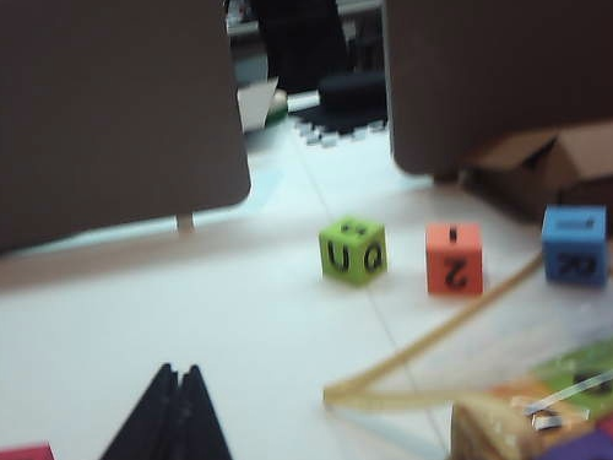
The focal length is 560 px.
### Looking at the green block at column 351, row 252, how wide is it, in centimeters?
7.0 centimeters

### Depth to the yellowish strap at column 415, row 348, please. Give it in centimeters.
47.9 centimeters

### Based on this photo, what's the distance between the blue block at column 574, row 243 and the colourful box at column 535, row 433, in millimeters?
272 millimeters

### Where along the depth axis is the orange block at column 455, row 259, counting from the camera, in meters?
0.538 meters

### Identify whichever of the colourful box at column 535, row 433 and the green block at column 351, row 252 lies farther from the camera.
the green block

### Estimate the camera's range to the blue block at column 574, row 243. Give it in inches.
20.3 inches

